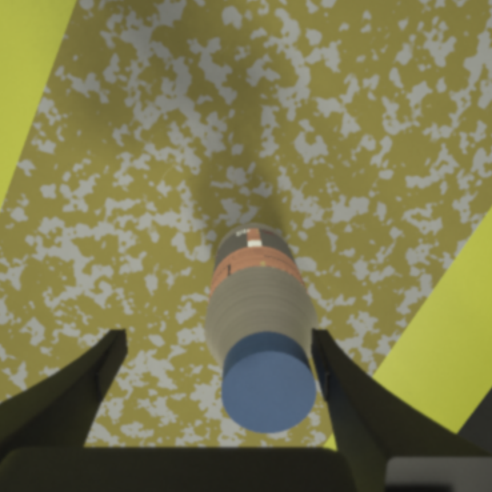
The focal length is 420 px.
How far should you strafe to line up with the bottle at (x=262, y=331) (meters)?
Right: 0.014 m

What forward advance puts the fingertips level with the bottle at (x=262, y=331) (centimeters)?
0.6 cm

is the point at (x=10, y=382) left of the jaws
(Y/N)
Y

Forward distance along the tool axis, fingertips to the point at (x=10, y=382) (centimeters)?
12.5 cm

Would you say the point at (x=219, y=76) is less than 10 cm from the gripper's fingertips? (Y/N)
N

